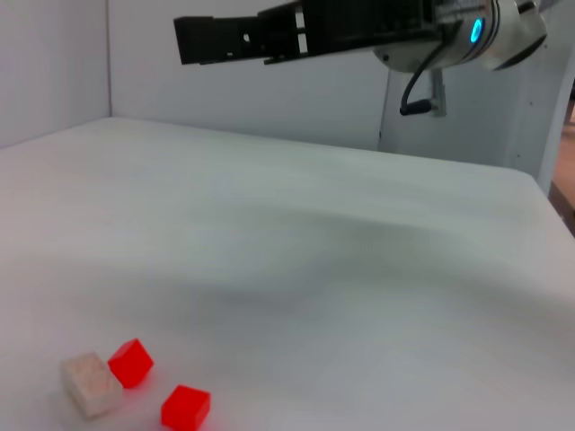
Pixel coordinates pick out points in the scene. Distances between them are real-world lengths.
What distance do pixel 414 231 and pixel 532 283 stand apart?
0.354 feet

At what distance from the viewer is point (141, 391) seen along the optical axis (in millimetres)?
255

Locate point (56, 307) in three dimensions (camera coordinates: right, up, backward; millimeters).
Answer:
(-129, -51, -316)

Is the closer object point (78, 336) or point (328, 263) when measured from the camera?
point (78, 336)

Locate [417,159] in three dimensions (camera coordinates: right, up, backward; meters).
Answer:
(0.180, 0.079, -0.728)

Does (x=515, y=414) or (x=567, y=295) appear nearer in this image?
(x=515, y=414)

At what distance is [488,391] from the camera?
27.5 centimetres

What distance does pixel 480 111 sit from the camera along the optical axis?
29.73 inches

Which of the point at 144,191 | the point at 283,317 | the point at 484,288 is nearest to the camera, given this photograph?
the point at 283,317

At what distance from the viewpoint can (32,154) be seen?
1.985ft

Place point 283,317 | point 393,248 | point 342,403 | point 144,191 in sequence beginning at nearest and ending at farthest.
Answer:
point 342,403, point 283,317, point 393,248, point 144,191

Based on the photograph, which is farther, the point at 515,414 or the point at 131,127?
the point at 131,127

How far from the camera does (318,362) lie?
28.6cm

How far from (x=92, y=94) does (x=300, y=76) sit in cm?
29.2

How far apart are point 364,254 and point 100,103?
0.529 metres

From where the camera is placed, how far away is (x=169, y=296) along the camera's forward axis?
1.107 feet

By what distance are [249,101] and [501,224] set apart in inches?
16.39

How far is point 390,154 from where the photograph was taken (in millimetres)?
739

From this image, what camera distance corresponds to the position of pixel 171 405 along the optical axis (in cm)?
22.8

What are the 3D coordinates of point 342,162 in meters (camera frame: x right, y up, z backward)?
(0.076, 0.070, -0.682)

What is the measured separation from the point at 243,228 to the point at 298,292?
0.112 meters

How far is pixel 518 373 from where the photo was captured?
29.2cm

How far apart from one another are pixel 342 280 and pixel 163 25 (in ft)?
1.793
